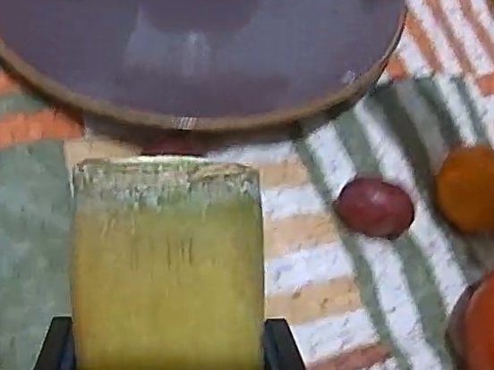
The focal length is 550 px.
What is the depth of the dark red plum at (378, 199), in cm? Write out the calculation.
Real span ~ 2.1 cm
Edge pixels: (363, 235), (387, 180)
Apparent span = sqrt((387 - 363)**2 + (235 - 180)**2) = 60 px
Distance from the camera = focal length * real span / apparent span = 550 * 2.1 / 60 = 19.2 cm
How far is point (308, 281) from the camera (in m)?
0.172
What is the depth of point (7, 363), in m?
0.154
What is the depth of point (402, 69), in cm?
22.4
